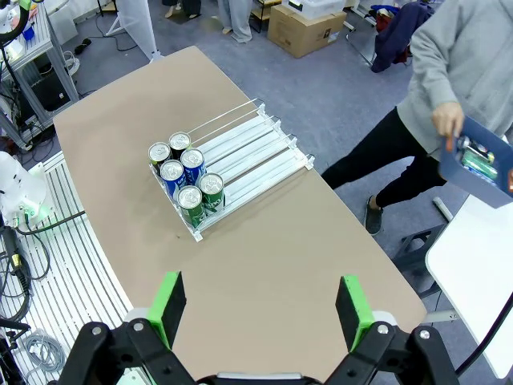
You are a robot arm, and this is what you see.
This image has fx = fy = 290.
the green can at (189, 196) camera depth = 58 centimetres
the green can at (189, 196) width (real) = 4 centimetres
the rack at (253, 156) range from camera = 79 centimetres
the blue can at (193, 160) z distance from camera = 61 centimetres
